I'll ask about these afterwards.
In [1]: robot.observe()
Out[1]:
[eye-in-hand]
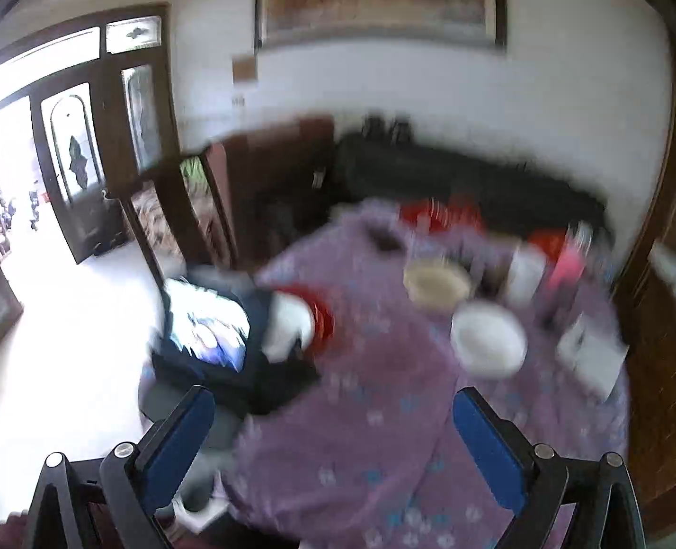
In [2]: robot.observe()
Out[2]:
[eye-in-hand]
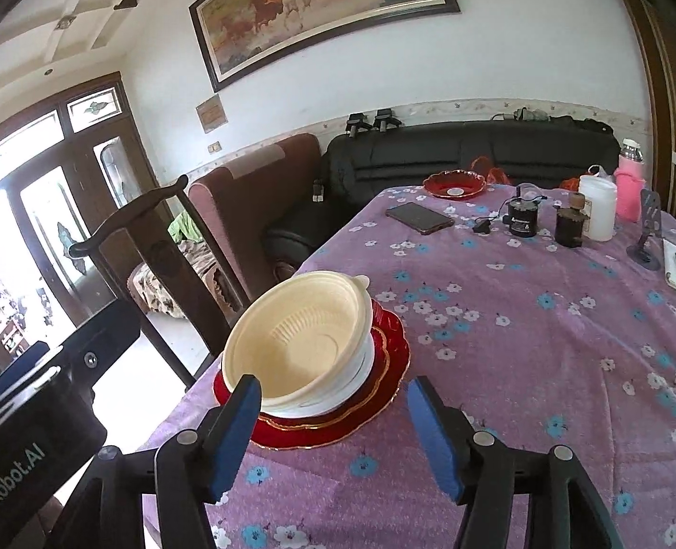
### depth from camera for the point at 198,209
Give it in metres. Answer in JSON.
{"estimate_m": 1.28}

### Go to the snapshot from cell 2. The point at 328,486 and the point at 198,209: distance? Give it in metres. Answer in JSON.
{"estimate_m": 1.37}

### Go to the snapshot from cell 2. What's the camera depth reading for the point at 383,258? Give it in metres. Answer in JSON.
{"estimate_m": 0.49}

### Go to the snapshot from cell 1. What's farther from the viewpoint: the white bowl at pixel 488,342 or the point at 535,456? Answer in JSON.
{"estimate": "white bowl at pixel 488,342"}

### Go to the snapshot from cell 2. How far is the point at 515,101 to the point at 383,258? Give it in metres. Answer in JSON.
{"estimate_m": 1.55}

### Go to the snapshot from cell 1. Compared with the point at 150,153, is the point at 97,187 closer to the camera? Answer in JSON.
{"estimate": true}

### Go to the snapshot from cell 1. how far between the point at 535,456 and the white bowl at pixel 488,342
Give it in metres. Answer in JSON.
{"estimate_m": 0.50}

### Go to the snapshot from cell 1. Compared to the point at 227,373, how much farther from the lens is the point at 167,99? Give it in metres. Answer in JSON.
{"estimate_m": 2.29}

